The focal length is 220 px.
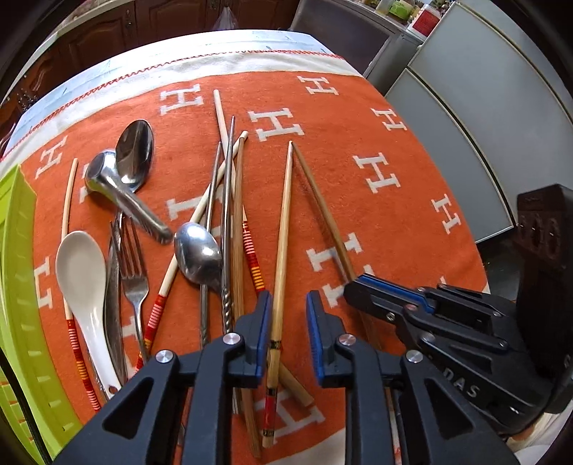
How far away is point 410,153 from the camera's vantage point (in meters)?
0.235

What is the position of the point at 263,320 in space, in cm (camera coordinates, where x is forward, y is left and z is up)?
(9.4, 1.0, -3.5)

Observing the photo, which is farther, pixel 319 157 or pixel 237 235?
pixel 319 157

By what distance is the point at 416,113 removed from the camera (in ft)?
1.597

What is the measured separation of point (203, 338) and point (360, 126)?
26.3 cm

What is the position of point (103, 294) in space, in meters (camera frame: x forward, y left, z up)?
(0.110, 0.125, -0.036)

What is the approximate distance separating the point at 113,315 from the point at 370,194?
23.3cm

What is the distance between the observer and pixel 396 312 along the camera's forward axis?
10.9 cm

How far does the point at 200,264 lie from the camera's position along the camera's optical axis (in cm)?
12.7

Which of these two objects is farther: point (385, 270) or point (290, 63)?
point (290, 63)

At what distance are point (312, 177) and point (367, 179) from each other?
0.062 meters

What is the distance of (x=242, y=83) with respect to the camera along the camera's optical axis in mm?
204

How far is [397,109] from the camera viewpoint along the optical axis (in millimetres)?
539

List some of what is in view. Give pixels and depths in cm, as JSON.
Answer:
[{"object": "dark steel spoon", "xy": [134, 152], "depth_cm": 13.3}, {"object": "fork", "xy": [134, 272], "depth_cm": 12.4}, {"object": "light bamboo chopstick", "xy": [283, 233], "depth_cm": 15.4}, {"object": "table knife", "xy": [113, 286], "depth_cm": 11.5}, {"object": "orange blanket", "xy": [358, 215], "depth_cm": 18.1}, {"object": "steel ladle-type spoon", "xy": [118, 193], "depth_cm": 11.9}]

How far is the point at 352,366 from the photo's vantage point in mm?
65

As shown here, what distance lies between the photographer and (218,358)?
67mm

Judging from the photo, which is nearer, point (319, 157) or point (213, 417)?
point (213, 417)

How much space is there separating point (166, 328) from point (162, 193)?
9.8cm
